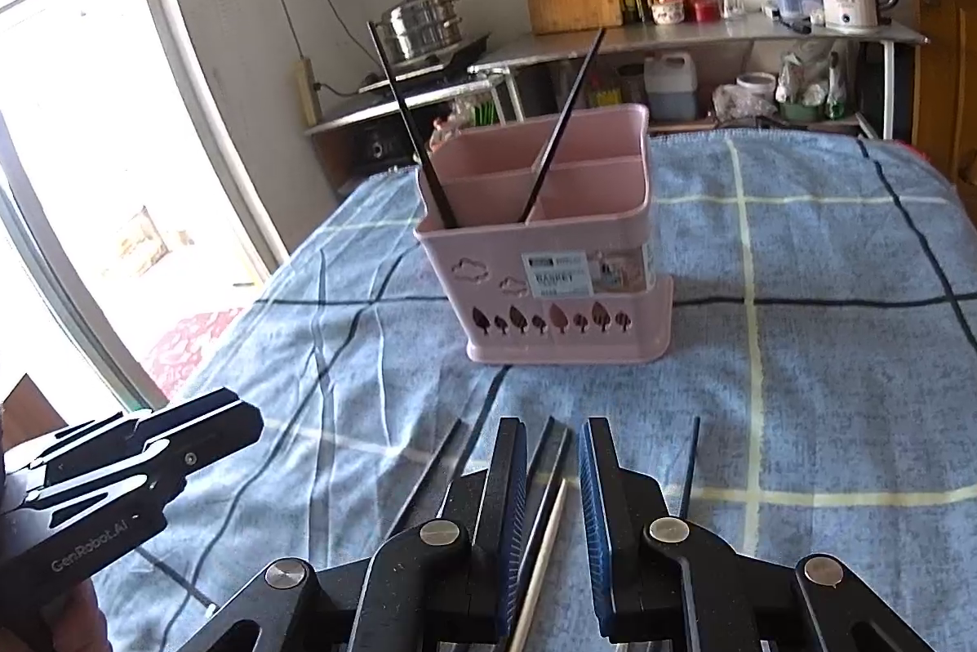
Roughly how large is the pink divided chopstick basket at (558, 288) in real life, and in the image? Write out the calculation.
Actual size ≈ 17.0 cm
Edges: (523, 122), (560, 363)
Apparent size = sqrt((560 - 523)^2 + (363 - 122)^2) = 244 px
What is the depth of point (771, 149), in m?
0.505
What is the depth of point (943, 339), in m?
0.257
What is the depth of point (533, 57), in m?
1.180
